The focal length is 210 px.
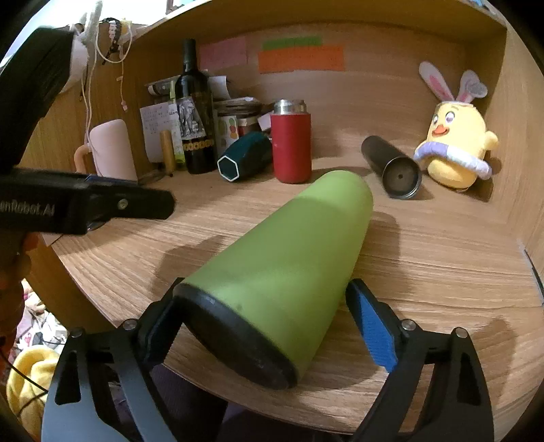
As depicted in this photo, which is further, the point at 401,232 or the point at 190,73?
the point at 190,73

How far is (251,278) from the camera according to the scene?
2.72 inches

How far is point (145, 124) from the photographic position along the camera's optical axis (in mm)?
419

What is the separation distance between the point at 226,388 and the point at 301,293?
0.07 metres

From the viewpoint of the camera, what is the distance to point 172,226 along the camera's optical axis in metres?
0.23

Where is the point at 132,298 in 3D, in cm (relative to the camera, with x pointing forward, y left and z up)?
(13.9, 11.2, -6.0)

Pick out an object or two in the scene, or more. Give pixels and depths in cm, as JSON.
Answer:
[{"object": "green cup", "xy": [285, 272], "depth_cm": 7.4}]

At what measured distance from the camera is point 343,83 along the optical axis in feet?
1.23

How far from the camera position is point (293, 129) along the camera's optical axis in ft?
0.90

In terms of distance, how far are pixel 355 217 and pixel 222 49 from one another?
1.897 feet

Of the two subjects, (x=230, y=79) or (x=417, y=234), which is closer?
(x=417, y=234)

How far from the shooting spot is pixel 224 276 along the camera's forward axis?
0.233 feet

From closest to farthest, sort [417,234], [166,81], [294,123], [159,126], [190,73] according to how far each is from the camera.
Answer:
[417,234]
[294,123]
[190,73]
[166,81]
[159,126]

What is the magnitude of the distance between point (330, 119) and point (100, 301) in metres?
0.53

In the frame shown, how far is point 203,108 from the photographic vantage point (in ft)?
1.14

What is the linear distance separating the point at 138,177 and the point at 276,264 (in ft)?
1.71

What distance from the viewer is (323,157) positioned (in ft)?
1.50

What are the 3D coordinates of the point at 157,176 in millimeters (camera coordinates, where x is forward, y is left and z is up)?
(432, 259, 114)
